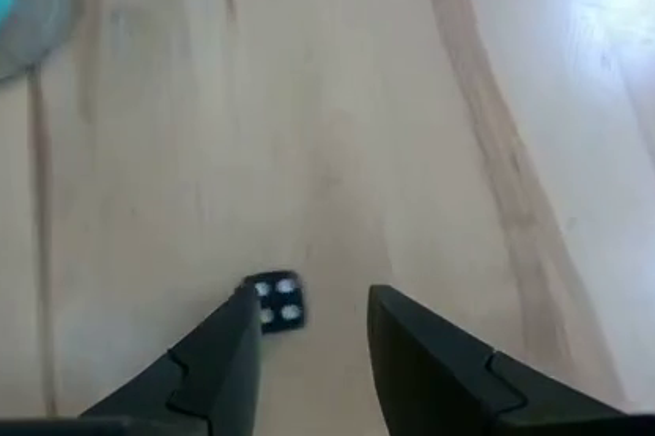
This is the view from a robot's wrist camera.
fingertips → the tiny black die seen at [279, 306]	0.01 metres.
